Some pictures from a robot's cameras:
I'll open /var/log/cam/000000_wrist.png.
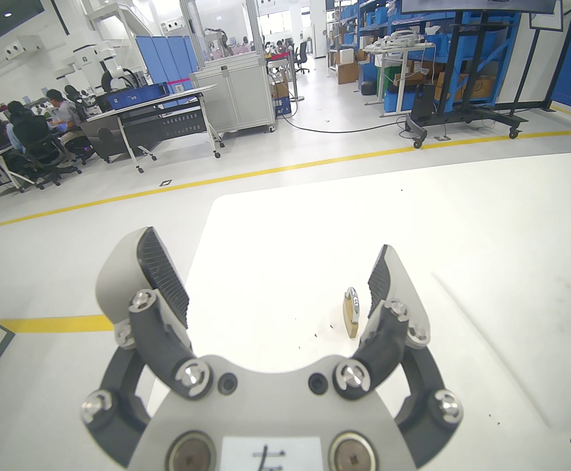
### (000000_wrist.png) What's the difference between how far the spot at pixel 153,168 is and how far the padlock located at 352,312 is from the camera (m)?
Looks like 2.37 meters.

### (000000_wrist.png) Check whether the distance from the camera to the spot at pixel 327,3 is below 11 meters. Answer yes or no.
yes

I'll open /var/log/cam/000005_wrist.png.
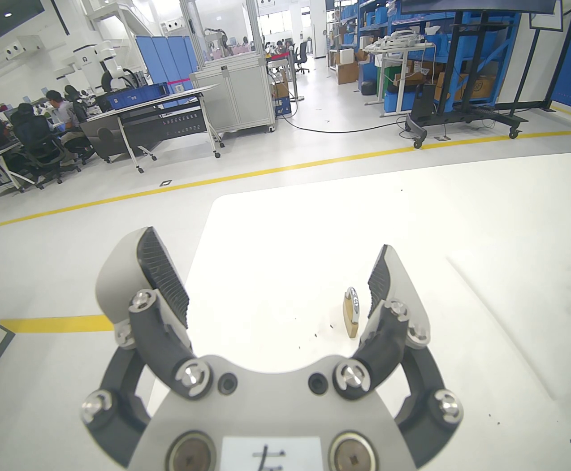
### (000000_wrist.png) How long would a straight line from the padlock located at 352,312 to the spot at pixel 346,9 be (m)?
Straight line: 7.03 meters.

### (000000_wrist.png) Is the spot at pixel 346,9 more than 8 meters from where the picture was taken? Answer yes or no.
no

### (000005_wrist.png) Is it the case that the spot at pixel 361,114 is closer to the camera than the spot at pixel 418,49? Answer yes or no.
no

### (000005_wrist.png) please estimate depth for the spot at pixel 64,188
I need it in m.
2.67 meters from the camera.

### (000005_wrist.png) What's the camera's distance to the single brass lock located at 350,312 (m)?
0.25 meters, roughly.

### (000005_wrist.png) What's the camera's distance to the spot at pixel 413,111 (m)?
The spot at pixel 413,111 sits about 2.11 meters away.

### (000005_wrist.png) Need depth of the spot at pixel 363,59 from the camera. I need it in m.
Maybe 4.25 meters.

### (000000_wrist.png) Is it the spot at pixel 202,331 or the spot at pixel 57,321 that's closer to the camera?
The closer one is the spot at pixel 202,331.

